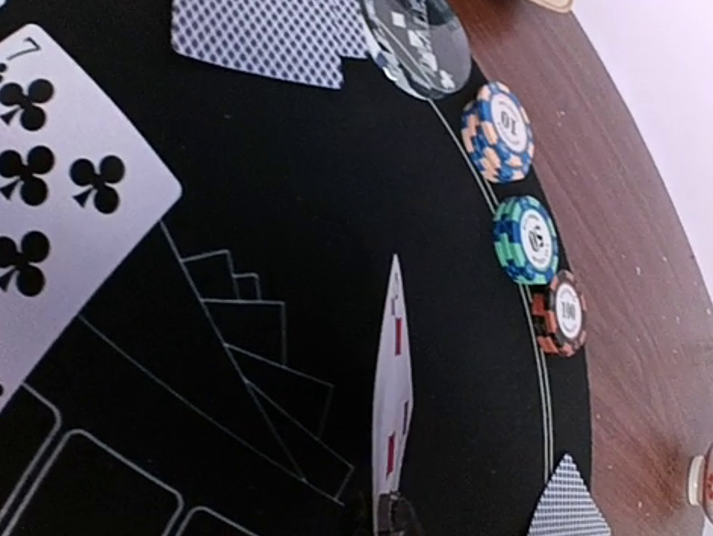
Prompt: Looking at this photo, what's the depth of point (182,100) in meters? Reply in plain English.
Response: It's roughly 0.129 metres from the lens.

Prompt: the depth at point (351,111) in meters? Reply in plain English.
Response: Estimated at 0.171 metres.

Prompt: Point (29,461) or point (90,20), which one's closer? Reply in plain English.
Response: Point (29,461), by the look of it.

